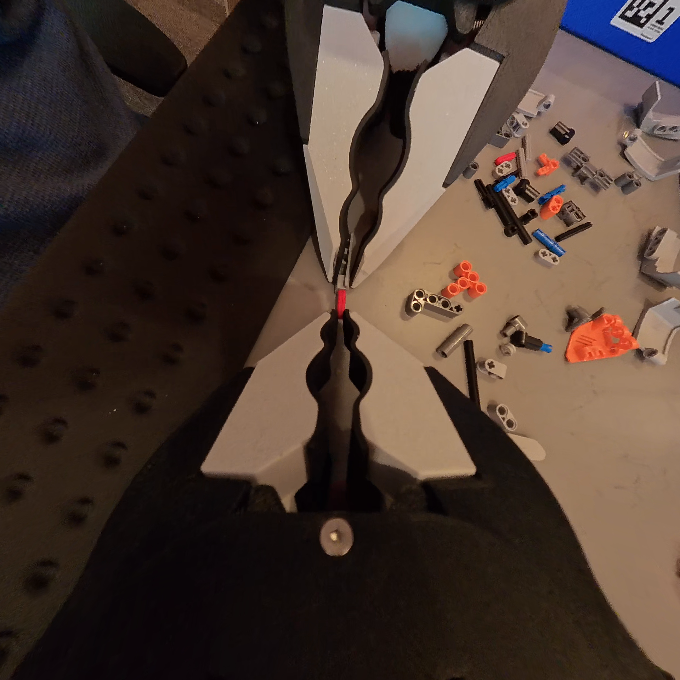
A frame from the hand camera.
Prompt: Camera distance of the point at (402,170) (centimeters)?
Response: About 12.0 centimeters from the camera.

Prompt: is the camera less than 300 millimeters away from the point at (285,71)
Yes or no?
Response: Yes.

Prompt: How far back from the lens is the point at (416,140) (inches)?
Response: About 4.5 inches.

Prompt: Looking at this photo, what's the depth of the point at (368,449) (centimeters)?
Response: Around 7.0 centimeters.

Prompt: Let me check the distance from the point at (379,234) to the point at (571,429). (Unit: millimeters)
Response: I'd say 162 millimeters.

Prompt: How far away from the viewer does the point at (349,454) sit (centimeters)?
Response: Somewhere near 14.6 centimeters.

